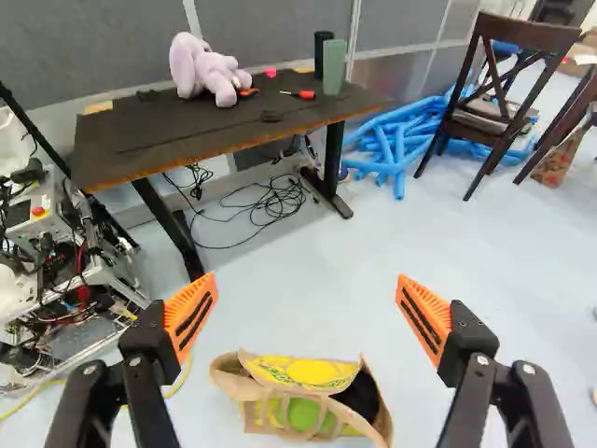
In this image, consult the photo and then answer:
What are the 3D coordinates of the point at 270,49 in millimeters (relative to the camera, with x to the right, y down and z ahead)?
(-154, -794, 952)

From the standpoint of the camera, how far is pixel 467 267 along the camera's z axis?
1132 millimetres

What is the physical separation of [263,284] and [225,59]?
2.912 feet

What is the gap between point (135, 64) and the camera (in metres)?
0.74

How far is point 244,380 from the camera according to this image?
568 millimetres

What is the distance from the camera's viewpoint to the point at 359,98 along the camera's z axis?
34.29 inches

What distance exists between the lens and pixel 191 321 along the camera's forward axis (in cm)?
13.9

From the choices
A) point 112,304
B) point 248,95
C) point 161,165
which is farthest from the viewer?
point 248,95

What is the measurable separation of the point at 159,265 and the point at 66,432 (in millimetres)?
1244

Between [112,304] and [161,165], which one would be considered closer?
[161,165]

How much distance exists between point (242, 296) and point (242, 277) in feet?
0.33

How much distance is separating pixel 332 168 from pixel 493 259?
989mm

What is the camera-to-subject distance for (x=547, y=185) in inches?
63.18

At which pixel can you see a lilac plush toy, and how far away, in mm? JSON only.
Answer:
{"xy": [222, 78], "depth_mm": 697}

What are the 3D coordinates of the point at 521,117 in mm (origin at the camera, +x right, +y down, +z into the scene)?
(1068, -575, 1073)

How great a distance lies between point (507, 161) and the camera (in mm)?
1755

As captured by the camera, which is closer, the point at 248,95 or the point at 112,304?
the point at 112,304

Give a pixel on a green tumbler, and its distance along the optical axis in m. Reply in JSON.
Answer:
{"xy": [335, 68], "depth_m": 0.820}

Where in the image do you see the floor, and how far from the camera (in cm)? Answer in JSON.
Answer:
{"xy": [373, 234], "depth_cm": 127.4}

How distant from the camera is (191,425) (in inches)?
28.72
